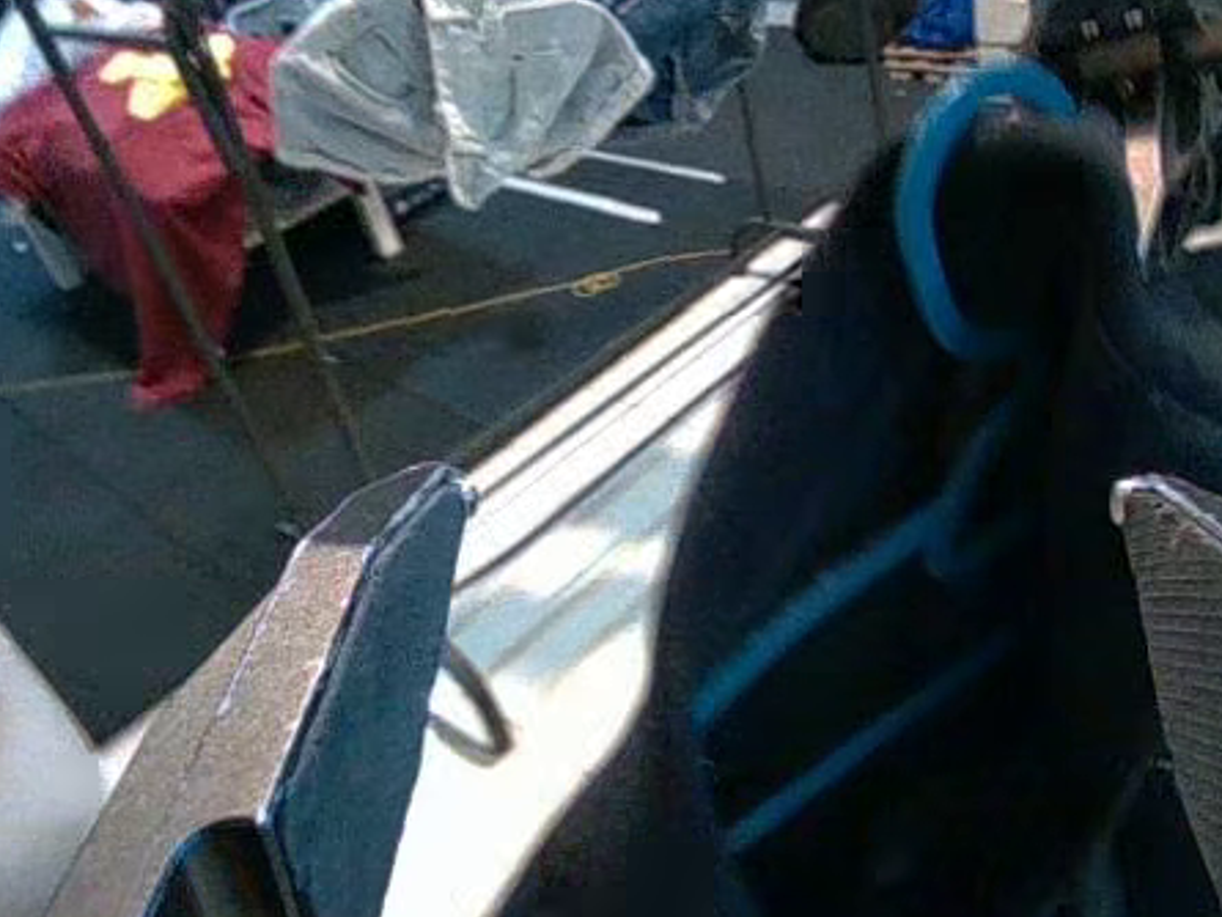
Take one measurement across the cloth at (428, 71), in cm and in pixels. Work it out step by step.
Actual size ≈ 33.2 cm
Edge pixels: (293, 39), (621, 117)
Size in pixels = √((621 − 293)² + (117 − 39)²) = 337 px
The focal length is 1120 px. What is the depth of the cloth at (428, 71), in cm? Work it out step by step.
Depth = focal length × actual size / size in pixels = 1120 × 33.2 / 337 = 110.3 cm
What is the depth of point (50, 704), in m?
0.975
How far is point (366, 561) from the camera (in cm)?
8.7
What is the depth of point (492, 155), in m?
1.100
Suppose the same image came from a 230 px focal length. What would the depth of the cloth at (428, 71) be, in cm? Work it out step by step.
Depth = focal length × actual size / size in pixels = 230 × 33.2 / 337 = 22.7 cm
